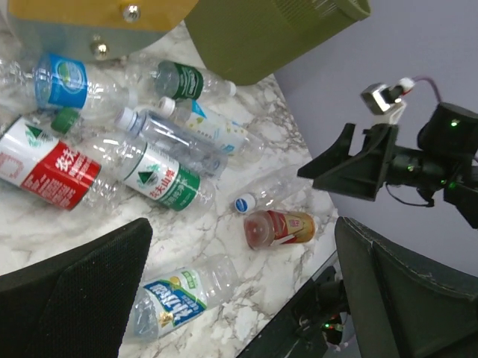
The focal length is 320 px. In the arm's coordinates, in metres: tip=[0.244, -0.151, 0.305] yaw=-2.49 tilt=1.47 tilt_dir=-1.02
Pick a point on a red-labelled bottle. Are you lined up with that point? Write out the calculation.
Red-labelled bottle: pixel (273, 227)
Spot straight below the gripper: (41, 310)
Offset right in the image: about 0.290 m
Offset up in the image: about 0.160 m
Image right, in the arm's axes = (cos(yaw), sin(yaw)) = (cos(-2.49), sin(-2.49)) = (-0.795, -0.606)
Image up, in the arm's axes = (-sin(yaw), cos(yaw)) = (0.606, -0.795)
Move = offset right * image right + offset up * image up = 0.290 * (-0.795, -0.606) + 0.160 * (0.606, -0.795) = (-0.134, -0.303) m
Target = tip + move = (0.244, -0.151) + (-0.134, -0.303) = (0.110, -0.454) m
Distance to move = sqrt((-0.134)^2 + (-0.303)^2) = 0.331 m
Lined up (within 0.02 m)? 0.331 >= 0.02, so no
